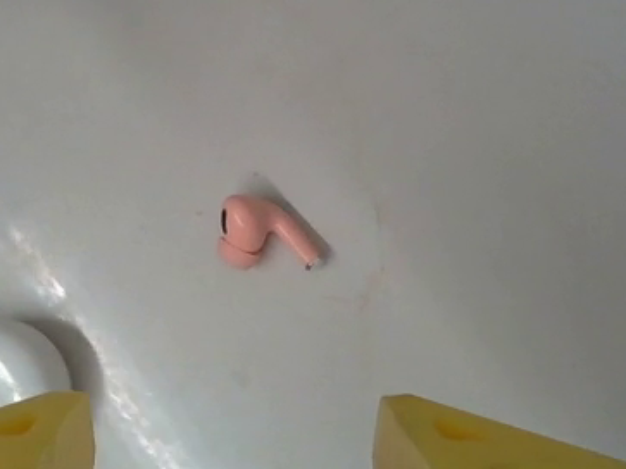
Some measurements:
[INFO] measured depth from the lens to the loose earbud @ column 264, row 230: 19.6 cm
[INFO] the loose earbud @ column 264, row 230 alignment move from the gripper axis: right by 0.9 cm; down by 2.8 cm
